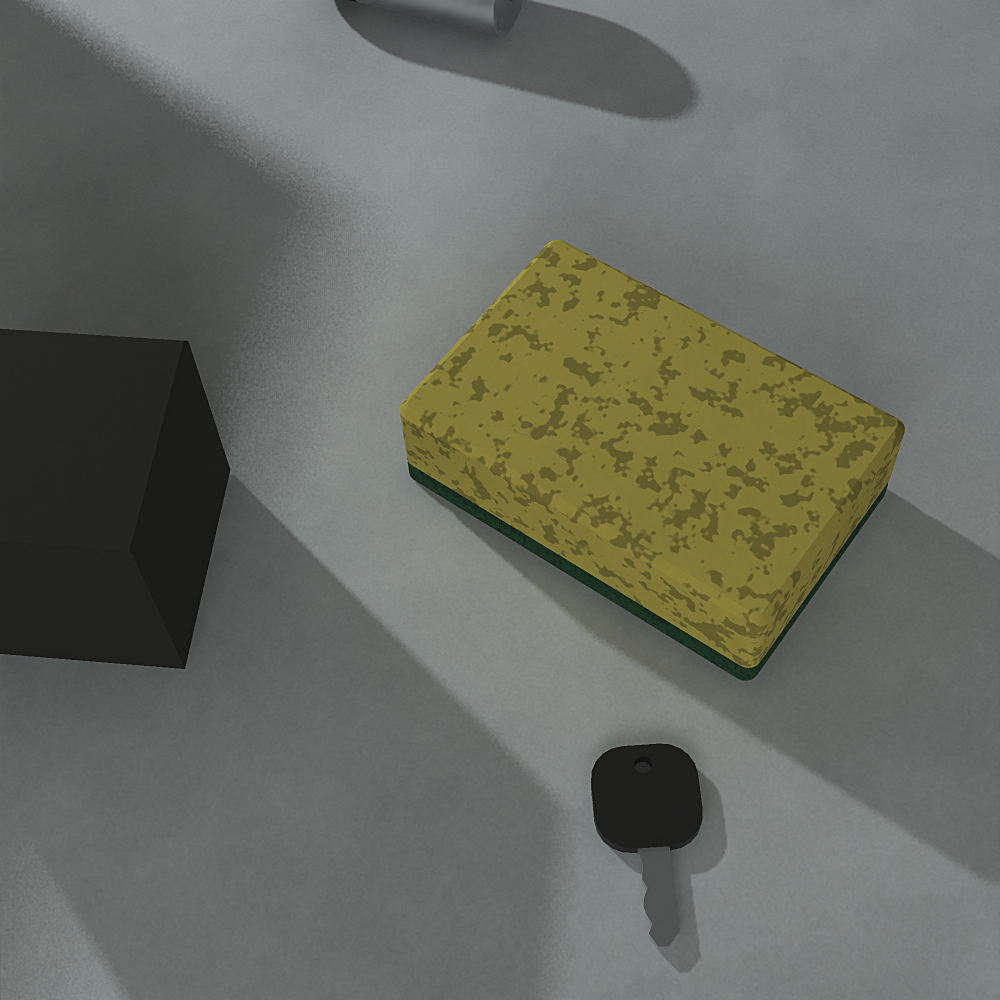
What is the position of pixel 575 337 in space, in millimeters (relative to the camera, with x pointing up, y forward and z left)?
(40, 398, -18)

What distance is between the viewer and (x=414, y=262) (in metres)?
0.452

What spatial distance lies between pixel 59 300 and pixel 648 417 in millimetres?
173

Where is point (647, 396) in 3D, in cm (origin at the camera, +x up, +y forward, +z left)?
(2.5, 38.8, -3.5)

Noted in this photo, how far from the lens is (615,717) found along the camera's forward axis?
37.8 cm

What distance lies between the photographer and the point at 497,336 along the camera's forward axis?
399mm

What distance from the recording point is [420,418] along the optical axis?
38.7 centimetres

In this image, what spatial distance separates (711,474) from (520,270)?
0.103 metres

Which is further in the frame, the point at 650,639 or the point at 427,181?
the point at 427,181

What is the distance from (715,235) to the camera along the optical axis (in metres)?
0.453

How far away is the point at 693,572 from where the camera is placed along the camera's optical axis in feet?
1.188

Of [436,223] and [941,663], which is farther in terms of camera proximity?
[436,223]

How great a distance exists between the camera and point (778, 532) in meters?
0.367

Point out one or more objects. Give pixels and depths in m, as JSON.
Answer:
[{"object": "sponge", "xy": [651, 454], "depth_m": 0.379}]

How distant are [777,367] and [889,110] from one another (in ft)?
0.417

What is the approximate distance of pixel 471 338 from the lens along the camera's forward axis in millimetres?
399

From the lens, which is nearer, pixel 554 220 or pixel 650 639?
pixel 650 639

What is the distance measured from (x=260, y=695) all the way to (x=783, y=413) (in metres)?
0.140
